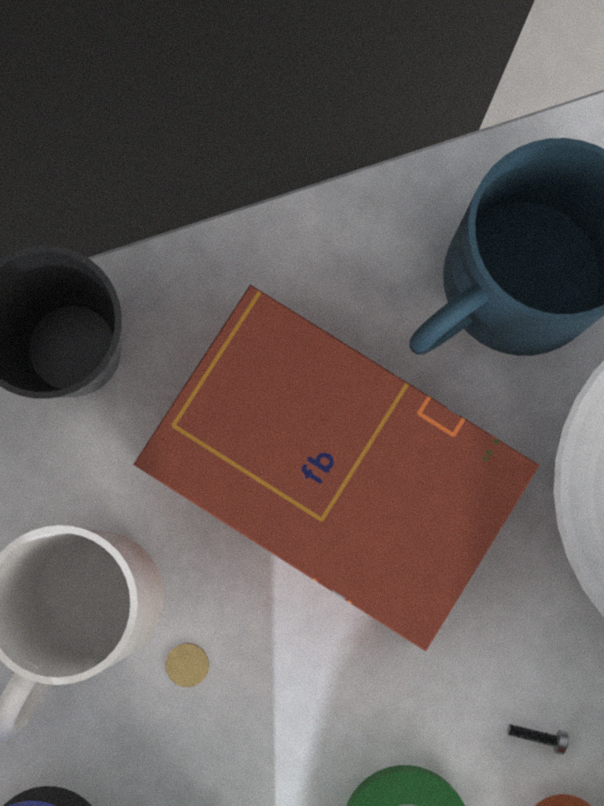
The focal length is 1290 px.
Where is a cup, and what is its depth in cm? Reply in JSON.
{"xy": [57, 323], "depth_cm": 66.0}
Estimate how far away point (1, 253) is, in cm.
129.3
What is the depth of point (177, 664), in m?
0.642
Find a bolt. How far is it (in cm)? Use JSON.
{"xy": [541, 737], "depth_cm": 63.3}
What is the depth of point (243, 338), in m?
0.599
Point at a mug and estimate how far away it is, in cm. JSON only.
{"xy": [70, 611], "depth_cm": 64.2}
